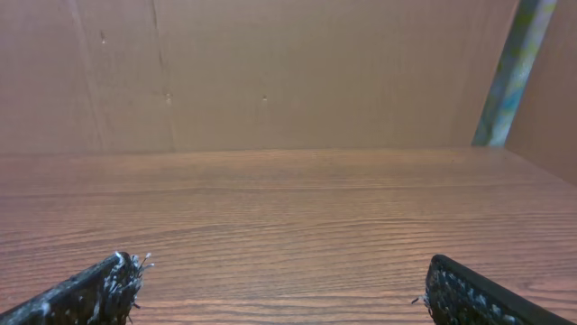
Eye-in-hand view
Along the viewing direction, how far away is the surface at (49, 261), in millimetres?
342

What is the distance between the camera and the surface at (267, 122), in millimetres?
617

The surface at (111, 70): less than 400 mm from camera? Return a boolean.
False

